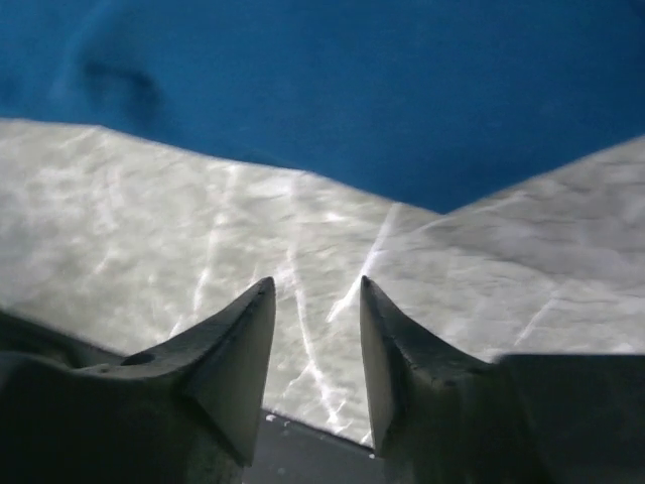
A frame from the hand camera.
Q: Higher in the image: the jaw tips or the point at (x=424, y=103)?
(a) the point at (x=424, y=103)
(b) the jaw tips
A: (a) the point at (x=424, y=103)
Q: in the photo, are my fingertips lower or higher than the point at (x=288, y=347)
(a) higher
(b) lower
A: (a) higher
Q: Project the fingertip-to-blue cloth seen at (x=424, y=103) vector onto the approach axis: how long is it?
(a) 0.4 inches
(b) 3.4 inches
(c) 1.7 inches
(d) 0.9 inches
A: (c) 1.7 inches
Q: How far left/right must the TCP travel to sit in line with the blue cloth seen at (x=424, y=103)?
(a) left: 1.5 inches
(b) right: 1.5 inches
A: (b) right: 1.5 inches
